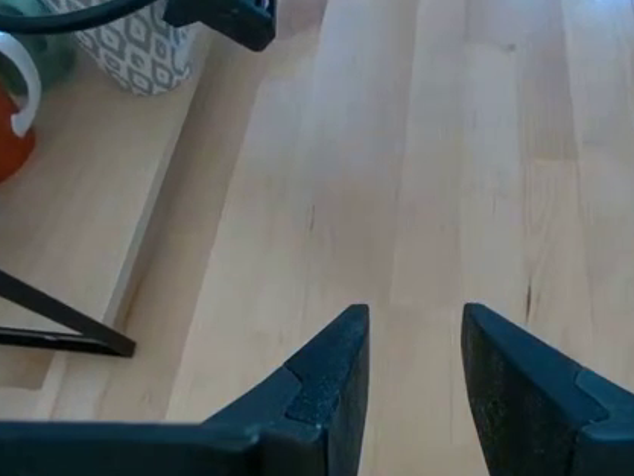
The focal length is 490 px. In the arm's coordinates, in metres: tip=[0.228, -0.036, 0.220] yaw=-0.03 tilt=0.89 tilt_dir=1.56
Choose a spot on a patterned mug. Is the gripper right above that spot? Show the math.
Patterned mug: at (139, 47)
Spot straight below the gripper: (394, 454)
Gap right in the image ≈ -0.183 m
Gap up in the image ≈ 0.265 m
Image right, in the arm's axes = (cos(yaw), sin(yaw)) = (cos(-0.03), sin(-0.03)) = (1.000, -0.030)
Image up, in the arm's axes = (-sin(yaw), cos(yaw)) = (0.030, 1.000)
Move = gap right × image right + gap up × image up = -0.183 × (1.000, -0.030) + 0.265 × (0.030, 1.000) = (-0.175, 0.270) m
New position = tip + move = (0.228, -0.036) + (-0.175, 0.270) = (0.053, 0.234) m
Distance to move = √((-0.175)² + 0.270²) = 0.322 m
Lined up (within 0.02 m)? 0.322 ≥ 0.02, so no
